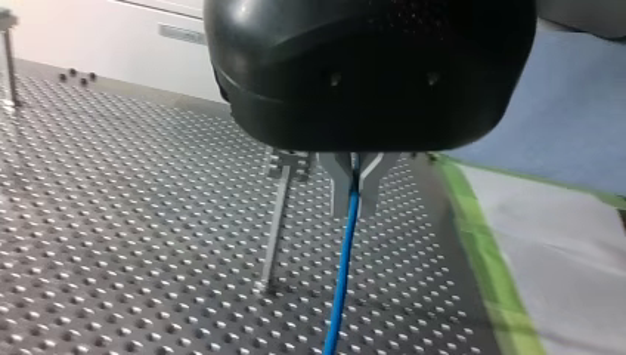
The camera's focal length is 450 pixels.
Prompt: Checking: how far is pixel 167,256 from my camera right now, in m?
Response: 0.374m

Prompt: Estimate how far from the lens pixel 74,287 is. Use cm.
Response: 32.7cm

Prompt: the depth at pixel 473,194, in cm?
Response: 61.9cm

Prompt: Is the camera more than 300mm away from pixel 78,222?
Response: Yes

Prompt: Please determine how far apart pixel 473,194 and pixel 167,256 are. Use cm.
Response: 42.1cm

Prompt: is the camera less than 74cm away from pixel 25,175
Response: Yes

